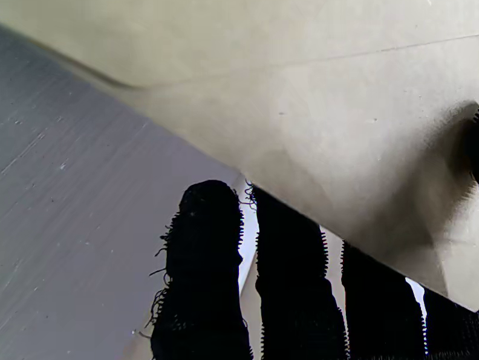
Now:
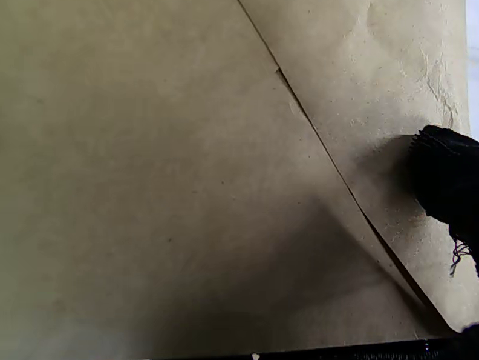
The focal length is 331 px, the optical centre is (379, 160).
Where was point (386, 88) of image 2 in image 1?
out of view
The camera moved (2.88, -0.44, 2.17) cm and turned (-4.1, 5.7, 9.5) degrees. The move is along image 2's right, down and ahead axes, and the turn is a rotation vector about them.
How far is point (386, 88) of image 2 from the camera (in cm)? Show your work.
Same point in image 1: out of view, so can't triangulate
Estimated depth ≈ 11.4 cm
